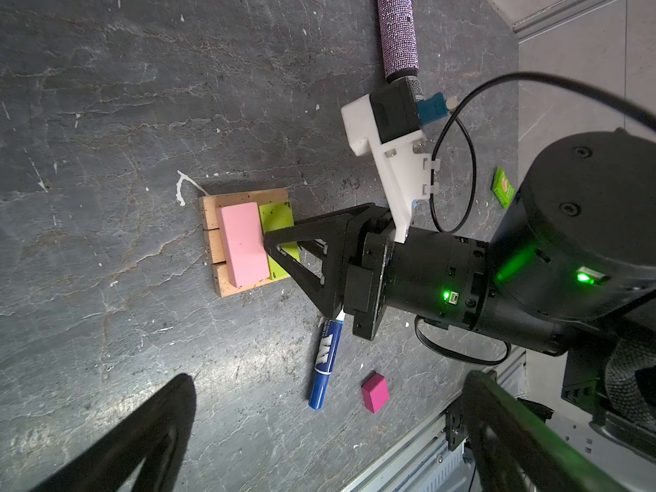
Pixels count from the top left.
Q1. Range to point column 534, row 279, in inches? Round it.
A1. Estimated at 5in.

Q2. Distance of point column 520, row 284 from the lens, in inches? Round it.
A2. About 5in.

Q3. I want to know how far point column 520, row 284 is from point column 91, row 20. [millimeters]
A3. Around 296mm, point to point.

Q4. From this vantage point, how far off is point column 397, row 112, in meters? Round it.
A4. Estimated at 0.16m.

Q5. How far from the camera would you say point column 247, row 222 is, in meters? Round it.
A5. Depth: 0.22m.

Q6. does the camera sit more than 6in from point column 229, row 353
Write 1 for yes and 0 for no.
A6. 1

